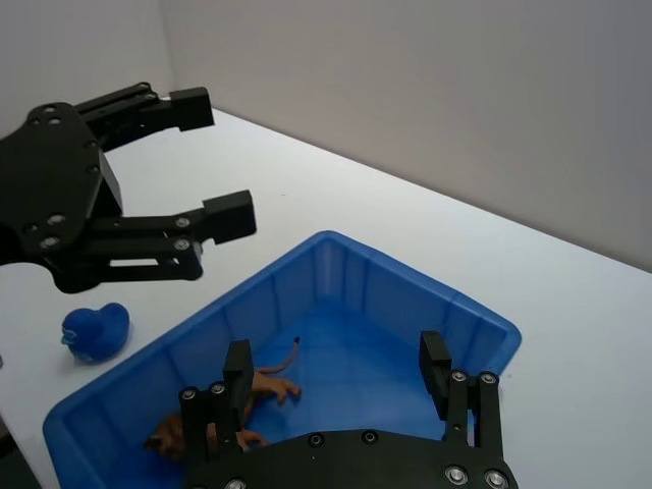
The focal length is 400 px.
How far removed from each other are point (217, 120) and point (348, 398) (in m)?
0.58

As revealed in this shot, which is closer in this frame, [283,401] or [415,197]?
[283,401]

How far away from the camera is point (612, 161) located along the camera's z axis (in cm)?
39.5

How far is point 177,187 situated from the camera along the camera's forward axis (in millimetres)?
558

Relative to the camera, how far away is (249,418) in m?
0.29

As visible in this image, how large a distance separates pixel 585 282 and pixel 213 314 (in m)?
0.36

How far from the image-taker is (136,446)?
266 millimetres

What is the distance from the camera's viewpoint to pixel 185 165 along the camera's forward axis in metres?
0.60

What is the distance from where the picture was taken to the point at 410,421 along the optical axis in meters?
0.29

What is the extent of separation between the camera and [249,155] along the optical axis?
2.049 ft

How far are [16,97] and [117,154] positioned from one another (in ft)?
0.56

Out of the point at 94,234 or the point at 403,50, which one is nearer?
the point at 94,234

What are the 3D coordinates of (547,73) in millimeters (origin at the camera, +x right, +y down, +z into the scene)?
(222, -171, 396)

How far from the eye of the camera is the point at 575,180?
16.81 inches

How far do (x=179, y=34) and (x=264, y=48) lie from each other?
0.23m

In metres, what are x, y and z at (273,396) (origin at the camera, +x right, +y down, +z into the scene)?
(-0.038, 0.114, 0.301)

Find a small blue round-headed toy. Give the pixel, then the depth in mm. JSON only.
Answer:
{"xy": [95, 330], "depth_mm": 316}

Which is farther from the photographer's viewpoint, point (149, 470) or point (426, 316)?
point (426, 316)
